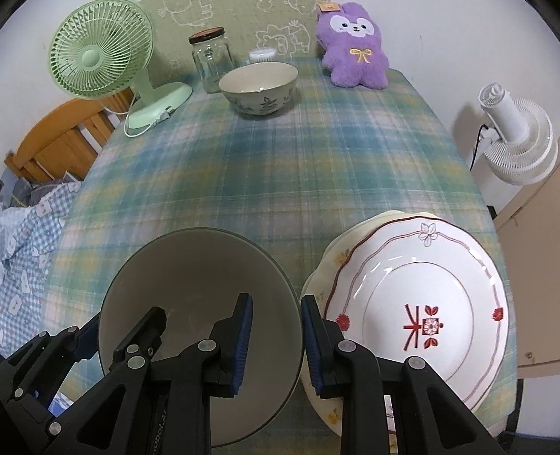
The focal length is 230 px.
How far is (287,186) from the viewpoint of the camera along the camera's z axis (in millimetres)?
273

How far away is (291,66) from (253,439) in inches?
19.07

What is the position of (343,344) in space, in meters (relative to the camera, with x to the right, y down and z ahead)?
(0.024, 0.042, 0.075)

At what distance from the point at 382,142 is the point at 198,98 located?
0.373 meters

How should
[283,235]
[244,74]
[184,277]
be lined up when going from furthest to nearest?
[244,74], [283,235], [184,277]

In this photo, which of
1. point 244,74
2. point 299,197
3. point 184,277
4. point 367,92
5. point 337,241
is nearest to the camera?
point 184,277

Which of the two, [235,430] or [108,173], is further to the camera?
[108,173]

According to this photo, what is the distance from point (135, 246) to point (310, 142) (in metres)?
0.273

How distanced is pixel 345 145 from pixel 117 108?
0.644m

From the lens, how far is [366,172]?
27.4 cm

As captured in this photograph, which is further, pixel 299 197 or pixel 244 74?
pixel 244 74

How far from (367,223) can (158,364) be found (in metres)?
0.183

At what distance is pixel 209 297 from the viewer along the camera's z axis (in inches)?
5.85

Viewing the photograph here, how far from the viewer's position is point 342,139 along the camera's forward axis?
30.8cm

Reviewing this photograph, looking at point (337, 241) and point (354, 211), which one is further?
point (354, 211)

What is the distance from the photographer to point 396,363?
0.223 feet

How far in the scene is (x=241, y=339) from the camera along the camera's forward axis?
0.265ft

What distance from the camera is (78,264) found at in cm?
25.3

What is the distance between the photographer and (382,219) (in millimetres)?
190

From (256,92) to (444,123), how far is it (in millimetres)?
662

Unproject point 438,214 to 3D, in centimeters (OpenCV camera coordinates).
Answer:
(19.2, -1.9, 23.5)

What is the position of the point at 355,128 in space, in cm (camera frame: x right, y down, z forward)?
(11.4, -15.2, 31.9)

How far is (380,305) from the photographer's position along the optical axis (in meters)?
0.170
